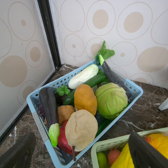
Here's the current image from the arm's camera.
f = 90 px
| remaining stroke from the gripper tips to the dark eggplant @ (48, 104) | 13.3 cm |
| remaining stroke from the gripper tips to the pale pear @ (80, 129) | 5.9 cm |
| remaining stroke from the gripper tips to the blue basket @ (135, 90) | 19.5 cm |
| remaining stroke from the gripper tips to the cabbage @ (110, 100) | 14.0 cm |
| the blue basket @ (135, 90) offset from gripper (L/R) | Right by 17.7 cm |
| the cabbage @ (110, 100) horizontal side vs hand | Right |
